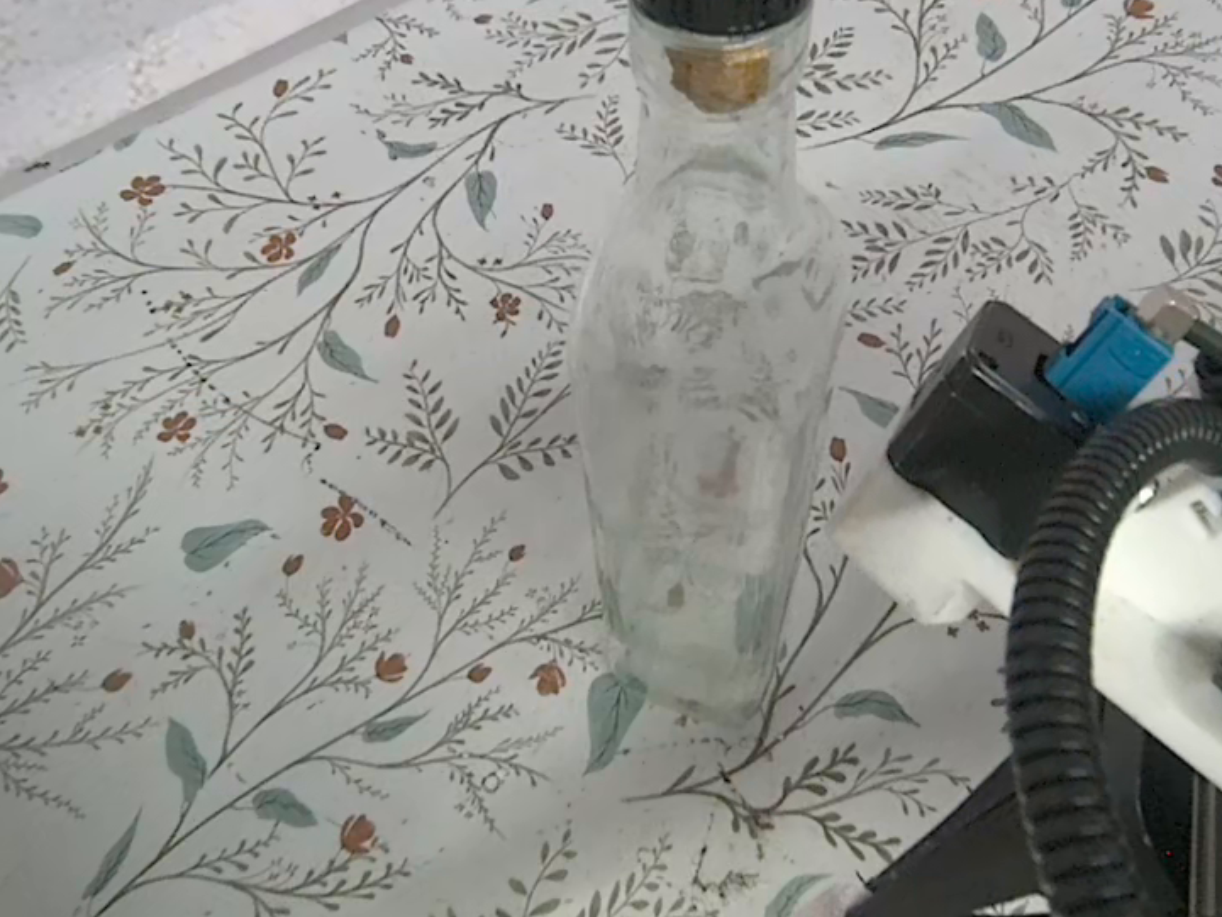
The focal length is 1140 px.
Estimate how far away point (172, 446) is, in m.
0.440
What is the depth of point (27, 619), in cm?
40.7
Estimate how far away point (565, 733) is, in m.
0.380
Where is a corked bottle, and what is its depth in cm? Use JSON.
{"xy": [710, 305], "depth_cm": 23.0}
